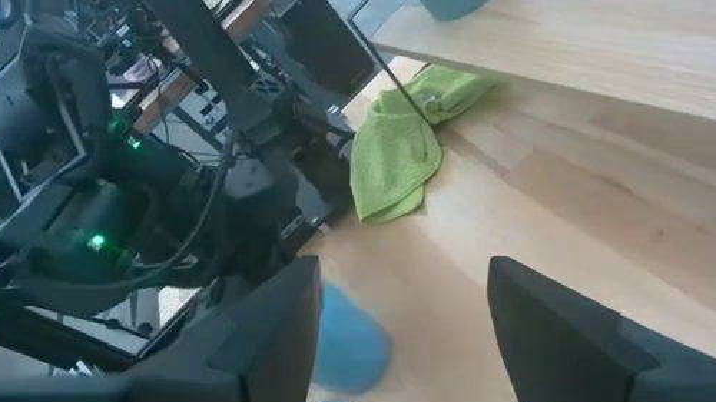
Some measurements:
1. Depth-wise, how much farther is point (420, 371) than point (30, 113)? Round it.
The gap is 10 centimetres.
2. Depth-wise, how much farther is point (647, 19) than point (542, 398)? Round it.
The gap is 19 centimetres.
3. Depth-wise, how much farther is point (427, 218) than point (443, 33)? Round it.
The gap is 9 centimetres.
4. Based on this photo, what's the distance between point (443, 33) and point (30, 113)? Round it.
Around 32 centimetres.
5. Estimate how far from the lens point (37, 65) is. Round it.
That's 29 centimetres.
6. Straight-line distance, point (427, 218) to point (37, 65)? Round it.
approx 36 centimetres
